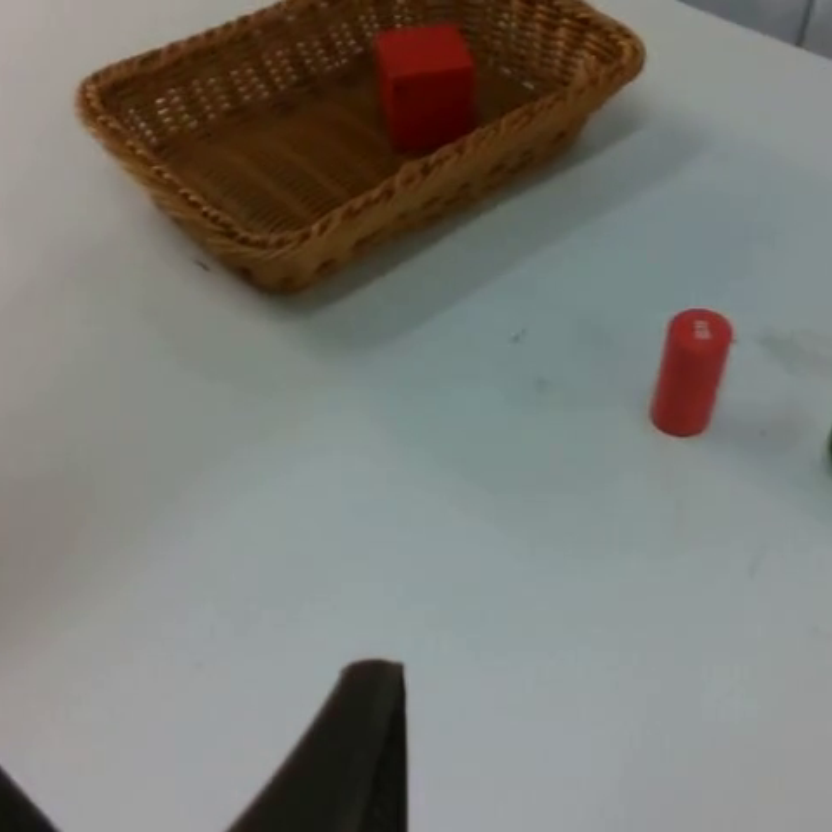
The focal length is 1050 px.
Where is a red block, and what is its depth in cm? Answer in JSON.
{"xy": [427, 70], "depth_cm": 59.1}
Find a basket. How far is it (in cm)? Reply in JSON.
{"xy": [247, 122], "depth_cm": 64.4}
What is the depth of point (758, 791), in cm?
39.4
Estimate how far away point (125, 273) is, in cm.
58.1
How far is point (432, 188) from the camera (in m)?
0.56
